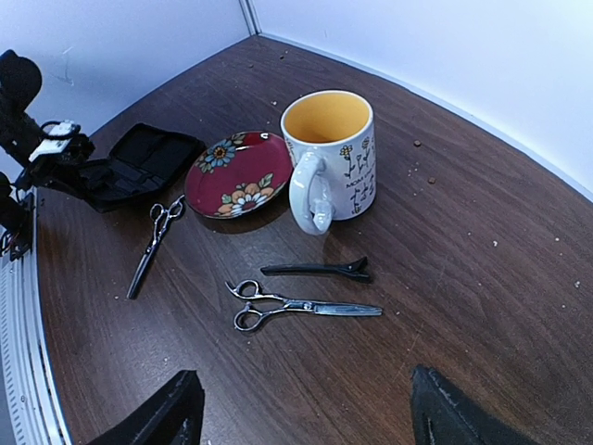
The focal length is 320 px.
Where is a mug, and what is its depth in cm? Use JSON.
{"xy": [329, 158], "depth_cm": 27.1}
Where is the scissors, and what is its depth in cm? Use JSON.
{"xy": [296, 306], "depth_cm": 30.7}
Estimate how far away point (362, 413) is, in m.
0.237
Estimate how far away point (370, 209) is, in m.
0.359
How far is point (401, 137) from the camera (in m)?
0.417
